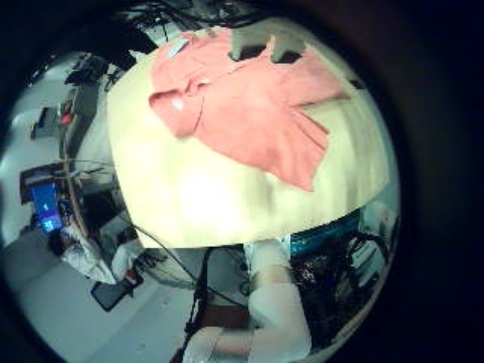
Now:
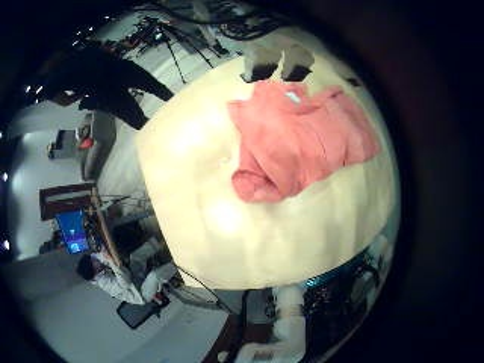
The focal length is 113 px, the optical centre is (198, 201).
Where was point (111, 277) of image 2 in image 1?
[80, 252]
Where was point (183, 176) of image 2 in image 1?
[142, 111]
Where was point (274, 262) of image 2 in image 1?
[241, 202]
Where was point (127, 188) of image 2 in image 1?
[103, 162]
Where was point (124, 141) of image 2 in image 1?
[104, 114]
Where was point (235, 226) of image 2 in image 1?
[189, 153]
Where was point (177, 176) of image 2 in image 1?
[136, 113]
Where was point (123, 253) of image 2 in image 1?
[96, 231]
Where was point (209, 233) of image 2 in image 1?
[162, 168]
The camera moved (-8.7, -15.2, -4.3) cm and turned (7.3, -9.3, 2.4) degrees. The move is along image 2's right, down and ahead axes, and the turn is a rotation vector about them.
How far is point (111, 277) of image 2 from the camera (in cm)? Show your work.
Match in image 1: (80, 252)
Lens distortion: too large to triangulate
Estimated depth ≈ 80.2 cm
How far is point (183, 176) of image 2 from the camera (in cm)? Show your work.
Match in image 1: (142, 111)
Lens distortion: too large to triangulate
Estimated depth ≈ 36.9 cm
